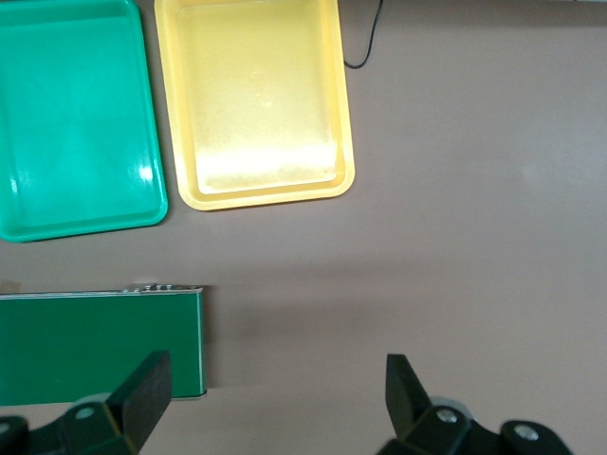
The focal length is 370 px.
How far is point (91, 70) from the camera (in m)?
0.548
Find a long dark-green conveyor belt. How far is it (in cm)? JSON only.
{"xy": [95, 345], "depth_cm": 50.7}
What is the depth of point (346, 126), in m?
0.555
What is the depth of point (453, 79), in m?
0.585
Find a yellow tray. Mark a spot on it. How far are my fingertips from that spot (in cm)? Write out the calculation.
Where the fingertips would meet: at (281, 362), depth ≈ 16.4 cm
Yellow tray: at (253, 105), depth ≈ 56.6 cm
Forward = object depth − fingertip depth = 56.6 − 16.4 = 40.2 cm
Right of the fingertips ≈ -7.0 cm
Down from the fingertips ≈ -25.0 cm
Distance = √(forward² + right² + down²) = √(40.2² + (-7.0)² + (-25.0)²) = 47.9 cm
